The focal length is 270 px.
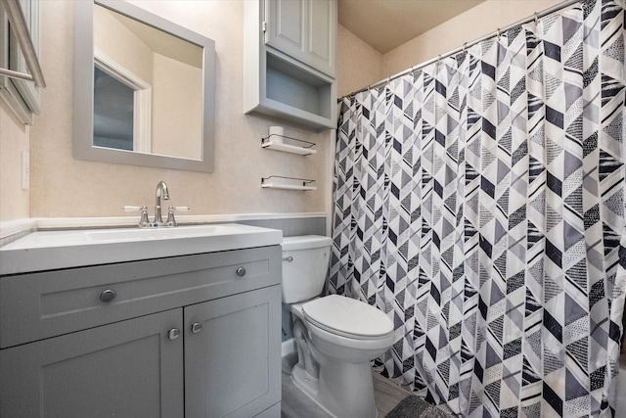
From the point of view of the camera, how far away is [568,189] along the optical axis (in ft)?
3.45

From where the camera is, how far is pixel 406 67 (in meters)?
2.25

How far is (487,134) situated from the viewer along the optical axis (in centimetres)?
125

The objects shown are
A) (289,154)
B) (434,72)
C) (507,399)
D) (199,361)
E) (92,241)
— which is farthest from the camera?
(289,154)

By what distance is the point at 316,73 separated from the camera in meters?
1.71

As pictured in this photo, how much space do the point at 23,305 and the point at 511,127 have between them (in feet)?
5.79

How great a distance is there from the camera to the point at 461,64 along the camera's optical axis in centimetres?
136

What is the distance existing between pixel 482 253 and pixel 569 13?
3.41 ft

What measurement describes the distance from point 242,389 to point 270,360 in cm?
14

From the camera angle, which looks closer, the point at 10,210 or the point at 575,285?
the point at 10,210

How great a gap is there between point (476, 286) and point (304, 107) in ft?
4.90

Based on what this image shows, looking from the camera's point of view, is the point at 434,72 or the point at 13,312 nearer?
the point at 13,312

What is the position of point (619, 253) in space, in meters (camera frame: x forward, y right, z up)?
(1.01, 1.16, -0.17)

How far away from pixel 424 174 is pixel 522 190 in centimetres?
46

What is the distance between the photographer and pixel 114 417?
0.76m

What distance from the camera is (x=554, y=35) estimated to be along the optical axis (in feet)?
3.60

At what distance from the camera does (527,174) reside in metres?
1.14

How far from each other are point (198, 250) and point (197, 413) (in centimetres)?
56

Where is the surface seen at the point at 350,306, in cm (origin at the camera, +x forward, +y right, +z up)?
(146, 21, -54)

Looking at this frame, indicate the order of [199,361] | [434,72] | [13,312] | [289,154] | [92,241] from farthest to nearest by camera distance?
[289,154] > [434,72] > [199,361] > [92,241] > [13,312]

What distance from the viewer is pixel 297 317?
1.53 m

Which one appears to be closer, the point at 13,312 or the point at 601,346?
the point at 13,312

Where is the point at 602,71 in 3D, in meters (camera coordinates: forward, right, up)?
(1.00, 1.09, 0.52)
